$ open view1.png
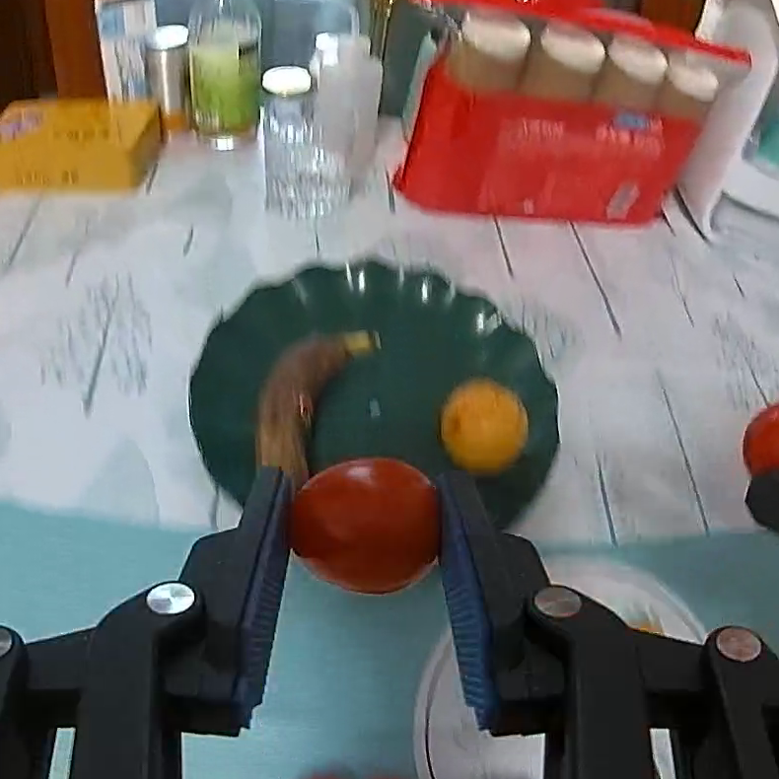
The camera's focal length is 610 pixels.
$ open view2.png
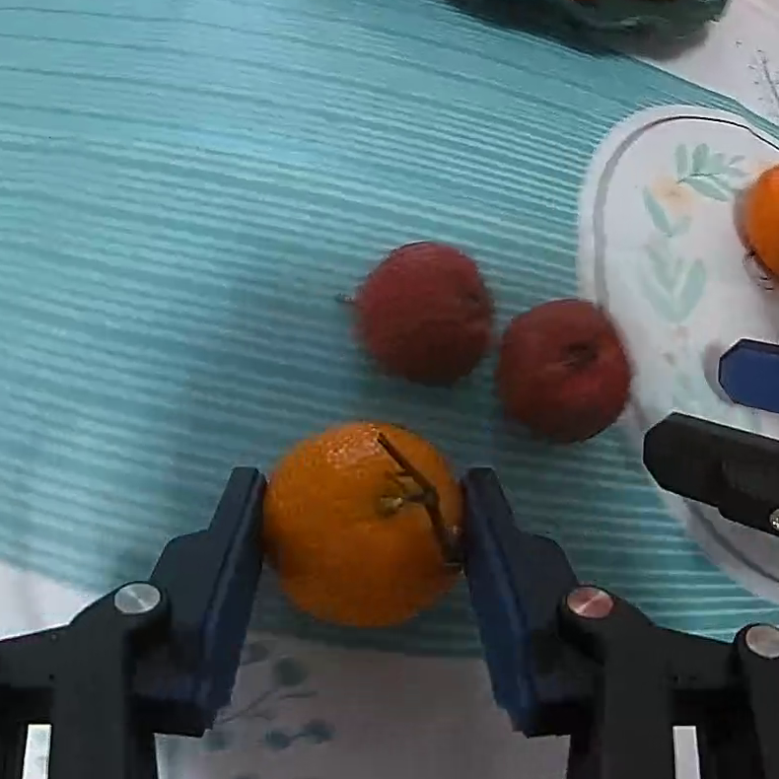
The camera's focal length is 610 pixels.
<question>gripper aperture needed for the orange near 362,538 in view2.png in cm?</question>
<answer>~4 cm</answer>
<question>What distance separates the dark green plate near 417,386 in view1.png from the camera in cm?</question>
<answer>~42 cm</answer>
